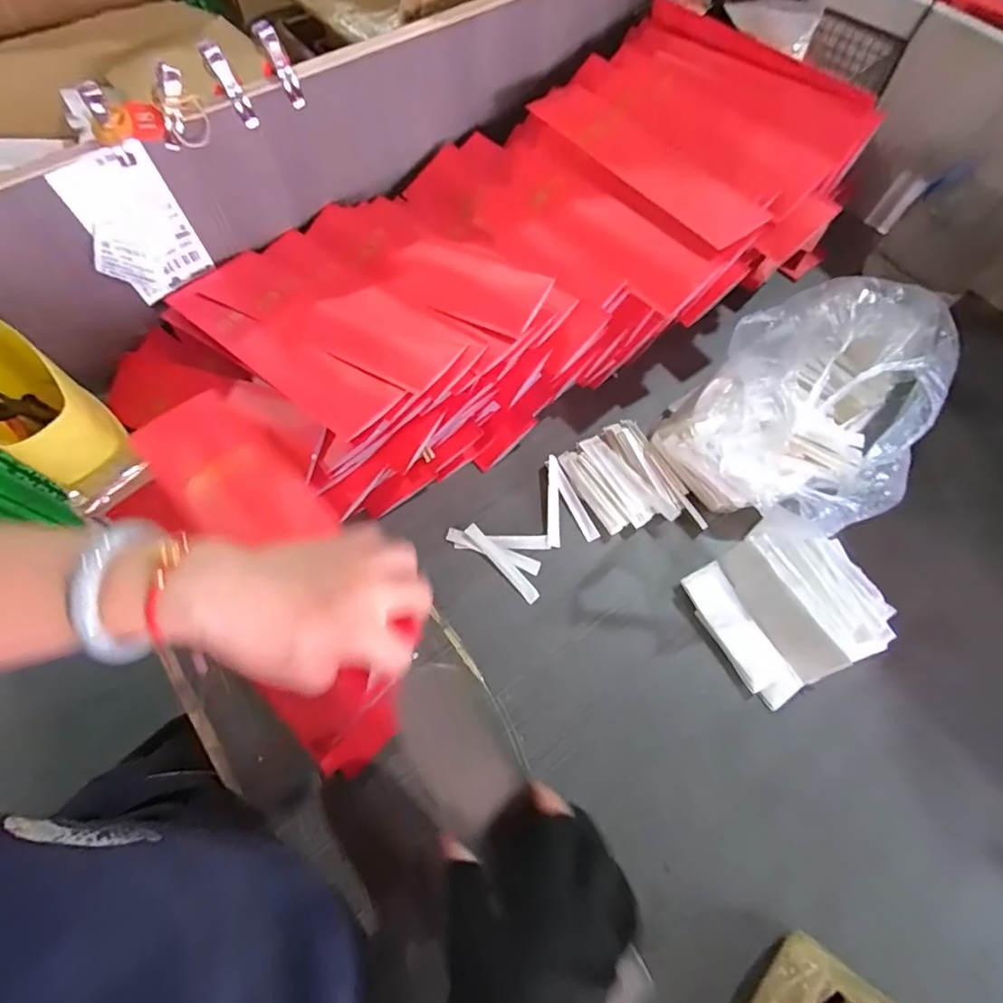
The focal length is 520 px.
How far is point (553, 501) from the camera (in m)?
0.50
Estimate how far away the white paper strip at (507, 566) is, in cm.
48.4
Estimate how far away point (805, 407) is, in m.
0.43
